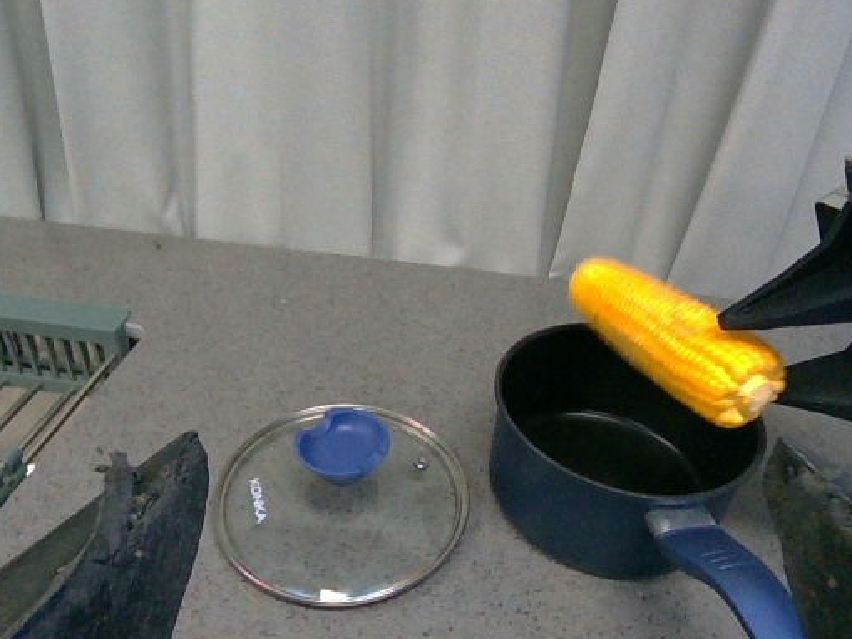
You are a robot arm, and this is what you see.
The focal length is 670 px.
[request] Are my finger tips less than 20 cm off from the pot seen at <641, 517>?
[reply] Nope
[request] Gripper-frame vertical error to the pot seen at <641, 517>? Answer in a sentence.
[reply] The up/down offset of the pot seen at <641, 517> from the tool axis, in the gripper frame, is 20.2 cm down.
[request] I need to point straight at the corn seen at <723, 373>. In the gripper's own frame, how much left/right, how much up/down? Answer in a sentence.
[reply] The gripper should go 13.5 cm to the right and 10.7 cm down.
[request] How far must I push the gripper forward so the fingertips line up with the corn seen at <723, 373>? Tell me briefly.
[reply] Close to 18.6 cm.
